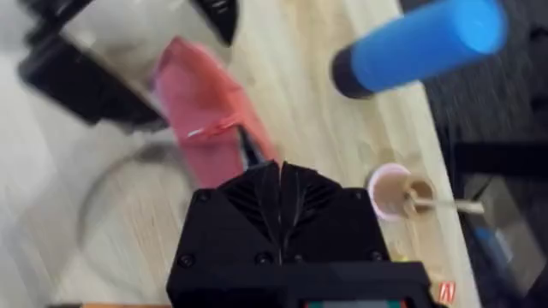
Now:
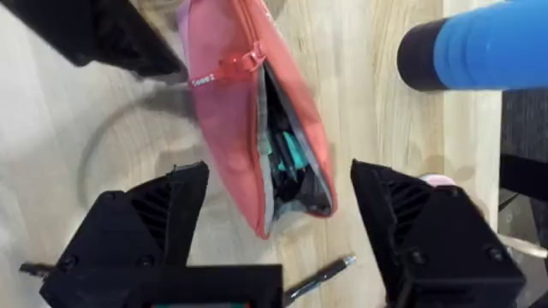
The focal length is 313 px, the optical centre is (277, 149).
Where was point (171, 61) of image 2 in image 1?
[153, 111]
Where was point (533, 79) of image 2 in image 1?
[419, 72]
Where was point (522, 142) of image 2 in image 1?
[484, 130]
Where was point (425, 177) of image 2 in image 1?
[378, 168]
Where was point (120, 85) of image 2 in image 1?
[113, 141]
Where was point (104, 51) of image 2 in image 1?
[104, 115]
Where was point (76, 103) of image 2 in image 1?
[80, 162]
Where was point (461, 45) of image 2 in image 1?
[368, 59]
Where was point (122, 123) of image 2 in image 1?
[120, 172]
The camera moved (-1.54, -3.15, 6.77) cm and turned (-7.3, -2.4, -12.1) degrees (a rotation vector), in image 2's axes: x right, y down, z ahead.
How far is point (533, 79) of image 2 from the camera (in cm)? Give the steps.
Match in image 1: (419, 72)
Lens distortion: small
Without the rotation = (419, 72) rotated by (7.3, 2.4, 12.1) degrees = (459, 62)
Shift in x = 459 - 533 = -74 px
Pixels from centre = 459 - 277 = 182 px
Depth = (focal length * move right - pixels from centre * move ahead) / shift = (313 * (-1.54) - 182 * 6.77) / (-74) = (-482.02 - 1232.14) / (-74) = -1714.16 / (-74) = 23.2 cm
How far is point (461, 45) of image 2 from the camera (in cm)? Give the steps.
Match in image 1: (368, 59)
Lens distortion: small
Without the rotation = (368, 59) rotated by (7.3, 2.4, 12.1) degrees = (409, 37)
Shift in x = 409 - 461 = -52 px
Pixels from centre = 409 - 277 = 132 px
Depth = (focal length * move right - pixels from centre * move ahead) / shift = (313 * (-1.54) - 132 * 6.77) / (-52) = (-482.02 - 893.64) / (-52) = -1375.66 / (-52) = 26.5 cm
